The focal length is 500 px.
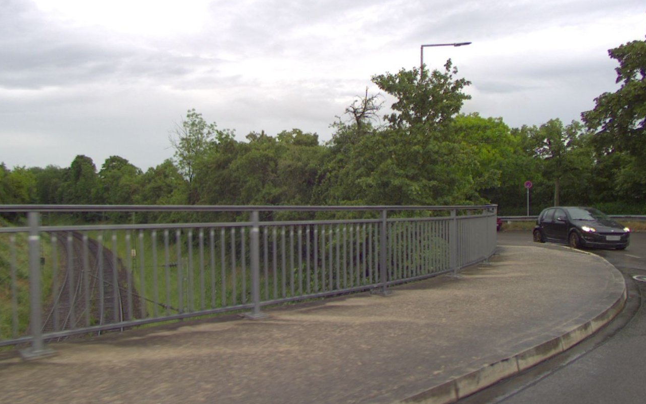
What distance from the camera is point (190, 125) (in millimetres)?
51799

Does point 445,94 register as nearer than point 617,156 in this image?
Yes

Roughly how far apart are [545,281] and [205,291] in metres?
29.7

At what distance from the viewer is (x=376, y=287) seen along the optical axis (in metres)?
17.1

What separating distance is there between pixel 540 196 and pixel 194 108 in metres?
33.0

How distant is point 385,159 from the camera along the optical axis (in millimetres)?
16001

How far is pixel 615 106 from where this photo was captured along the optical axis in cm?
2763

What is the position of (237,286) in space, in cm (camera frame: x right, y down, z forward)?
(-565, 531, 3244)

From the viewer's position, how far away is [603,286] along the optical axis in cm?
840

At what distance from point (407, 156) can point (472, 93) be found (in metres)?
3.29

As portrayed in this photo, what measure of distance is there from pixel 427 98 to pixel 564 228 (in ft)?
24.1

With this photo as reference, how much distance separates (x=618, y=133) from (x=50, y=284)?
52994 millimetres

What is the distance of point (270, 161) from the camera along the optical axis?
94.2ft

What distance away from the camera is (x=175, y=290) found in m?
41.8

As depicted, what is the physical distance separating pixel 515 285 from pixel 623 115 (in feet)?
82.4

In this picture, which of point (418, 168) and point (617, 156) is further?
point (617, 156)

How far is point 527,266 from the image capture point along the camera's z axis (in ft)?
34.8

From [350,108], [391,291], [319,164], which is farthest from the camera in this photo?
[319,164]

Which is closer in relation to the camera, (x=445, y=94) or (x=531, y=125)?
(x=445, y=94)

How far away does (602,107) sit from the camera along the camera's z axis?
28.0m

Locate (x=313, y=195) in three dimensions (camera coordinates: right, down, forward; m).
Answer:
(-0.49, -0.28, 23.23)

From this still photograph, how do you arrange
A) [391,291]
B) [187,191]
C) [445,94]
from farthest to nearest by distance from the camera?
[187,191], [445,94], [391,291]

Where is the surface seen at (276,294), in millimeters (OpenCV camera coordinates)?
(-2478, 4707, 26452)
